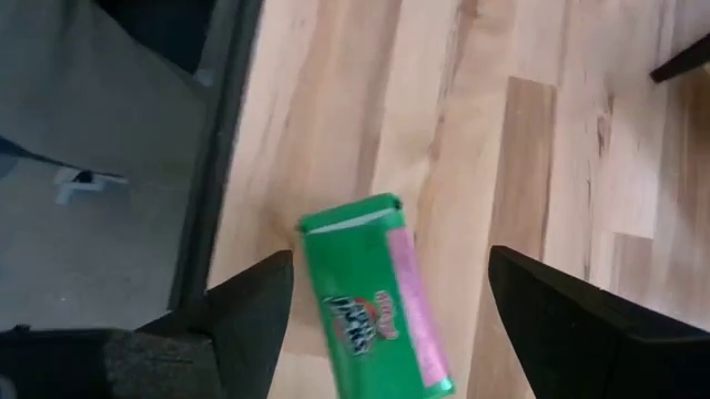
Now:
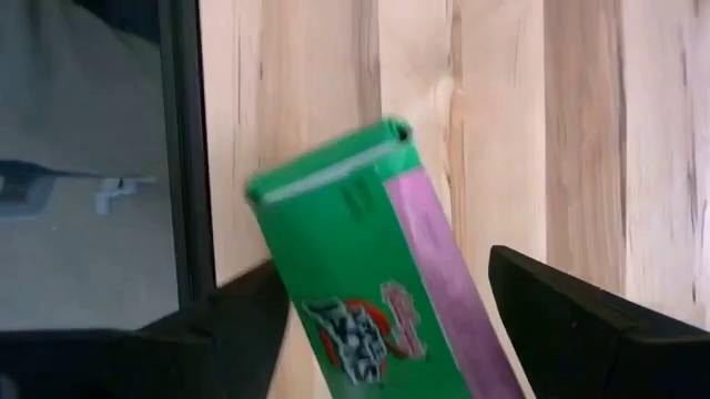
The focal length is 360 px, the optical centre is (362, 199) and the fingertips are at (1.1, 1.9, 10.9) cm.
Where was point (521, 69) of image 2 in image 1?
[481, 166]
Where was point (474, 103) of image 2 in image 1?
[443, 183]
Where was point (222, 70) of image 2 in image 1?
[256, 114]
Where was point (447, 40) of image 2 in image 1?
[432, 134]
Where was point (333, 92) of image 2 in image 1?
[340, 152]
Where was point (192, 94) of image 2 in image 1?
[227, 127]
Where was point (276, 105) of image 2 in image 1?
[294, 150]
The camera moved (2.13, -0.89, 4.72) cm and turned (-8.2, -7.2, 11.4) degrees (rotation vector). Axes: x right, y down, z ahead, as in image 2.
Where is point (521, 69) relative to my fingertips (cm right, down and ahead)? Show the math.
Same point in image 1: (481, 166)
Lens distortion: small, but there's too little parallax to triangulate reliably
Depth: about 19.2 cm
Right of the camera = (x - centre x) * depth / focal length = (521 - 362) * 19.2 / 360 = 8.5 cm
Down from the camera = (y - centre y) * depth / focal length = (69 - 199) * 19.2 / 360 = -6.9 cm
From the fingertips = (right, down, depth) - fingertips = (8.5, -6.9, 19.2) - (1.1, 1.9, 10.9) = (7.4, -8.8, 8.3) cm
Would the fingertips close on that exact spot? no
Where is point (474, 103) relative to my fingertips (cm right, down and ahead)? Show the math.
Same point in image 1: (443, 183)
Lens distortion: small
Without the rotation = (443, 183) rotated by (8.2, 7.2, -11.4) degrees = (484, 108)
Parallax in x = 484 - 474 = 10 px
Pixels from centre = 484 - 362 = 122 px
Depth = (focal length * move right - pixels from centre * move ahead) / parallax = (360 * 2.13 - 122 * 4.72) / 10 = (766.8 - 575.84) / 10 = 190.96 / 10 = 19.1 cm
Right of the camera = (x - centre x) * depth / focal length = (474 - 362) * 19.1 / 360 = 5.9 cm
Down from the camera = (y - centre y) * depth / focal length = (103 - 199) * 19.1 / 360 = -5.1 cm
From the fingertips = (right, down, depth) - fingertips = (5.9, -5.1, 19.1) - (1.1, 1.9, 10.9) = (4.8, -7.0, 8.2) cm
Would the fingertips close on that exact spot? no
